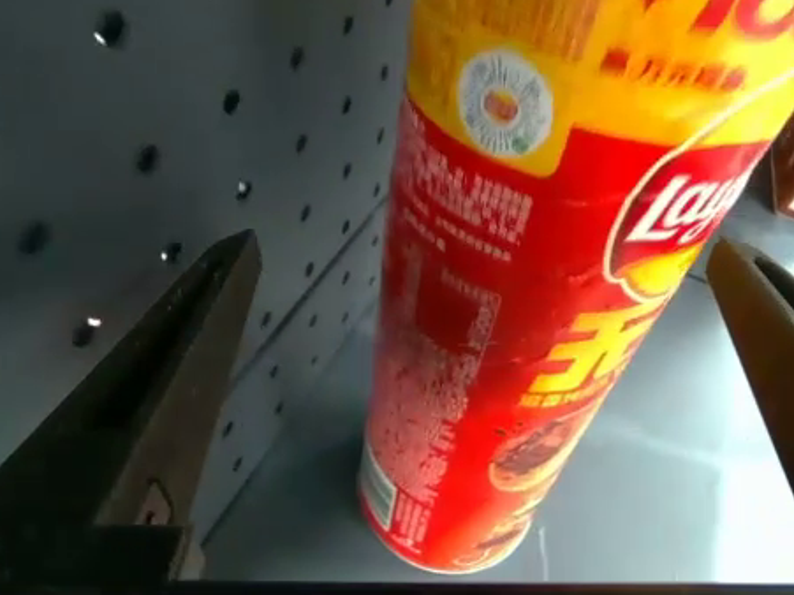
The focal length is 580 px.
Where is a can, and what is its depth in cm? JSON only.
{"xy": [611, 76], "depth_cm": 7.0}
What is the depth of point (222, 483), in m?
0.185
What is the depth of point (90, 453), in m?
0.072
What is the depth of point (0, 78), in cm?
7.5
